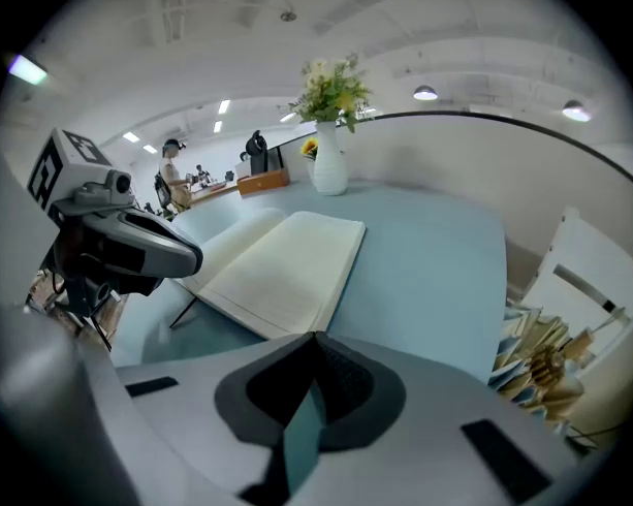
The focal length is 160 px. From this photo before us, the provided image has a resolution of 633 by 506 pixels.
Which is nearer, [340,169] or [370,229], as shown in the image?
[370,229]

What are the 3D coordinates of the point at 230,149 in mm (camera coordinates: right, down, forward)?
(-2738, -3347, 4125)

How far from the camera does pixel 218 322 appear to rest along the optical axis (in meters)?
0.13

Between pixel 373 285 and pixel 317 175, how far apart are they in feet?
1.27

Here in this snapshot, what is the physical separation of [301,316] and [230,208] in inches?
21.38

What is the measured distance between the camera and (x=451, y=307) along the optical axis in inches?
4.31

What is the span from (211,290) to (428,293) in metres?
0.23

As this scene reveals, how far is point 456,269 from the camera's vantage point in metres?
0.14

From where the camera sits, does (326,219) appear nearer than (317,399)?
No

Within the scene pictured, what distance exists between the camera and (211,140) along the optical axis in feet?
12.20

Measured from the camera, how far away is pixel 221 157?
412.1cm

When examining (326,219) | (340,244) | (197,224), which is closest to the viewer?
(340,244)

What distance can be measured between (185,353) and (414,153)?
0.69 m

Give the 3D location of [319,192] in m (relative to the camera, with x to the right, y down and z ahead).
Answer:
(0.009, -0.183, 0.455)

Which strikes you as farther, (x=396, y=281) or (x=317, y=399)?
(x=396, y=281)

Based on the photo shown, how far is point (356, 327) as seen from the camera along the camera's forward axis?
0.374ft

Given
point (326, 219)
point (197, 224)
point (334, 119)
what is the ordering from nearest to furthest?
point (326, 219)
point (334, 119)
point (197, 224)

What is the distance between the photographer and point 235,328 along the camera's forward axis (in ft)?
0.40

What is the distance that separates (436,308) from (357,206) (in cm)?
27.8

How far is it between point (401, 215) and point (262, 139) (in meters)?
1.25

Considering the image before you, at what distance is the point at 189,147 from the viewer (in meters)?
3.47

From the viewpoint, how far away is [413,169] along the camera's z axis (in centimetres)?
45.0

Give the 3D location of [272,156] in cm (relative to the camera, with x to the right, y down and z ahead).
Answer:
(-35.4, -77.5, 111.4)
